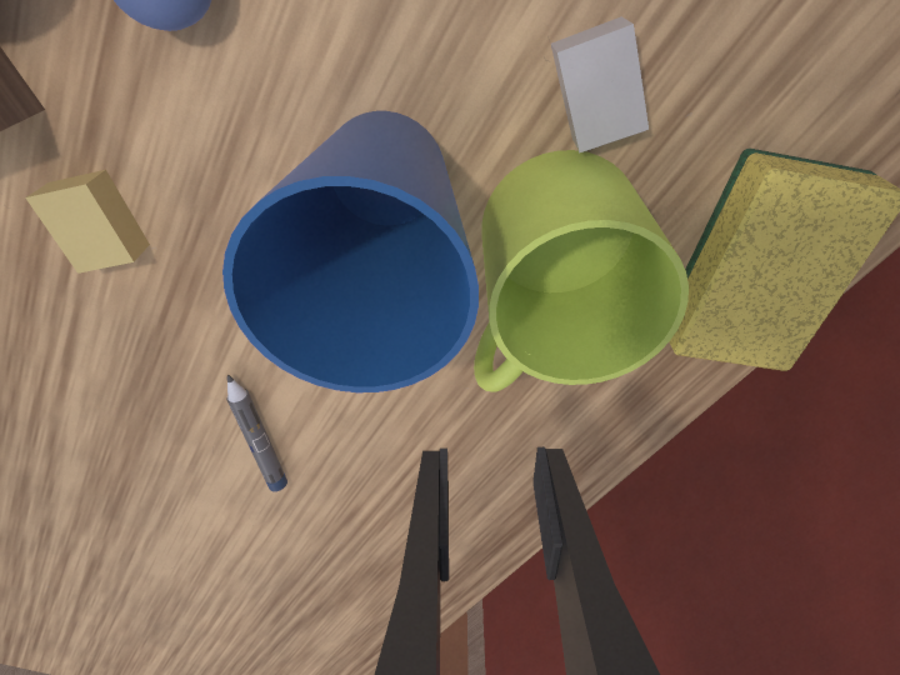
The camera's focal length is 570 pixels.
### What forward distance along the gripper's axis separates the fingertips from the block seen at <601, 84>?
(A) 246 mm
(B) 157 mm
B

### How far left/right must the TCP travel to sit in line with the block seen at <601, 84>?
(A) right 54 mm
(B) left 54 mm
A

### Tell me which way, left or right, the TCP should go for the block seen at <89, 221>.
(A) right
(B) left
B

